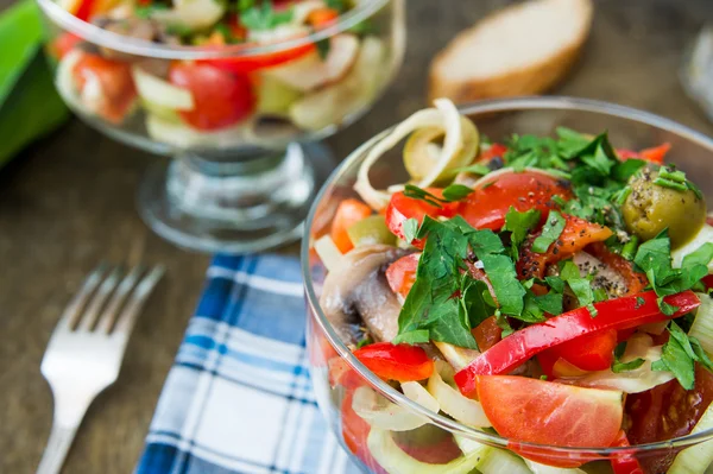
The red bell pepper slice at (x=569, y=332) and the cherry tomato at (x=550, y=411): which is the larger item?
The red bell pepper slice.
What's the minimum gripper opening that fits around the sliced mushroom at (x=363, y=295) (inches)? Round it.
1 inch.
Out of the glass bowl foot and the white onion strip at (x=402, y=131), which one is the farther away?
The glass bowl foot.
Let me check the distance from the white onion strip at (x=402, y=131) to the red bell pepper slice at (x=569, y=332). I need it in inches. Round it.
3 inches.
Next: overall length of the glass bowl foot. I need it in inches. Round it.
3 inches.
